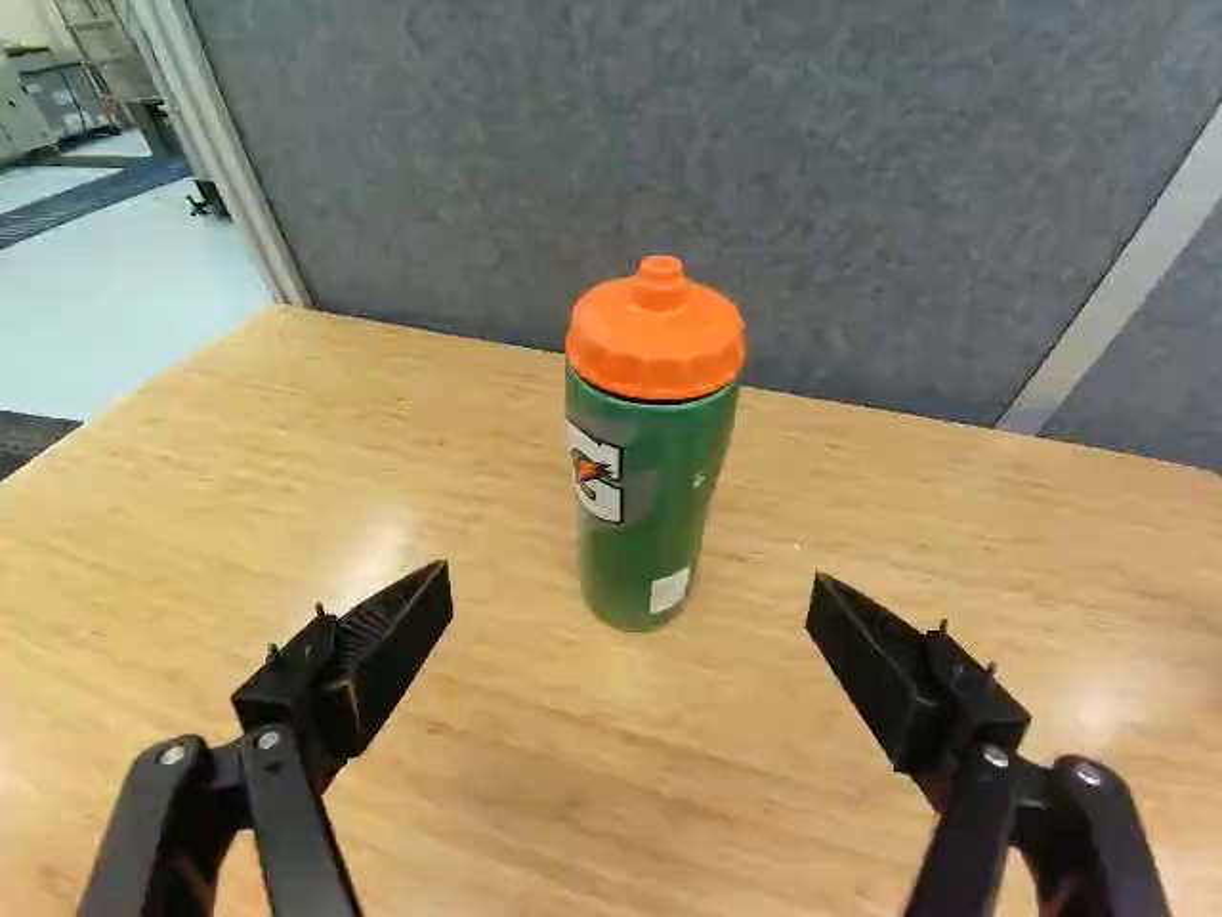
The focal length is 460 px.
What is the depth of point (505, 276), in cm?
50.4
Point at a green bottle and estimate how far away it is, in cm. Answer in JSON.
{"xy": [655, 344], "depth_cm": 15.9}
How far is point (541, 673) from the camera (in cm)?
28.1
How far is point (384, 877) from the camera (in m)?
0.215
